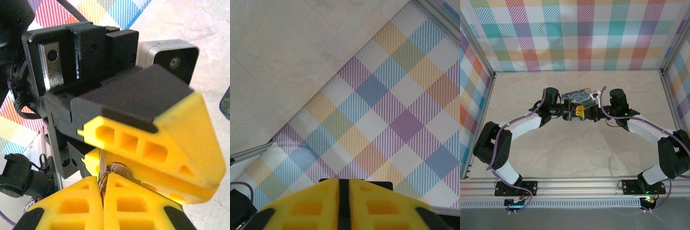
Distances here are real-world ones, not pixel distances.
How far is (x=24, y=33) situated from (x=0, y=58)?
0.057 m

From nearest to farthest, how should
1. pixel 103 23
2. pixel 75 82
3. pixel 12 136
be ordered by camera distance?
1. pixel 75 82
2. pixel 103 23
3. pixel 12 136

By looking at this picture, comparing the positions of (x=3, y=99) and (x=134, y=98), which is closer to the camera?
(x=134, y=98)

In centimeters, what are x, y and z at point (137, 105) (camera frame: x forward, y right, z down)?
(7.7, 0.9, -0.4)

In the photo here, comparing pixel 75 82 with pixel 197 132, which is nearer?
pixel 197 132

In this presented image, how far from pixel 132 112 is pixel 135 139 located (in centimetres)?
1.5

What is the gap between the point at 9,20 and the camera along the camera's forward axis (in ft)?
0.403

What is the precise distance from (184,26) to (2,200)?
79.5cm

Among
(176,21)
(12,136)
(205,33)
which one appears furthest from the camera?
(12,136)

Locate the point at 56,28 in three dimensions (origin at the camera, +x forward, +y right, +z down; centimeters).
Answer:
(9.5, -3.0, -4.5)

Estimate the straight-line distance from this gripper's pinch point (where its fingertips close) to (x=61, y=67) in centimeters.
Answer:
6.6

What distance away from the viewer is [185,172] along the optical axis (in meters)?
0.078

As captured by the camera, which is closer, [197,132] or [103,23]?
[197,132]

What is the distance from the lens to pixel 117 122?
76 millimetres

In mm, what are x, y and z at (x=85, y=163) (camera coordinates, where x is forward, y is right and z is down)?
(105, -17, 27)

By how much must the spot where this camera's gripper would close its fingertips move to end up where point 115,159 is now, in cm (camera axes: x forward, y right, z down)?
(0.3, 0.6, -1.3)

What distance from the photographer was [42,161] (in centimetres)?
56.6

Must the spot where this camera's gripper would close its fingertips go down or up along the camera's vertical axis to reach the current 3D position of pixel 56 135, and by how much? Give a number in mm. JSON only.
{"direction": "up", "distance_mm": 24}

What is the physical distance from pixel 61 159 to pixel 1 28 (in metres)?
0.098

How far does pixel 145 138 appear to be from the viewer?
2.92 inches

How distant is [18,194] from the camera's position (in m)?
0.413

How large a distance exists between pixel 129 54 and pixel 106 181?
7.9 cm

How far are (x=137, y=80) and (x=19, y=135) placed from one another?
2.482 ft

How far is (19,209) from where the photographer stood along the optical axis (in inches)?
21.14

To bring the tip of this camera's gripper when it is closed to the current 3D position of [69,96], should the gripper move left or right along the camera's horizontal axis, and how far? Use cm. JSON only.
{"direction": "left", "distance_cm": 1.8}

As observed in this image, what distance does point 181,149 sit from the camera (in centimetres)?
7.2

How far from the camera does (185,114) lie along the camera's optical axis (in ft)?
0.254
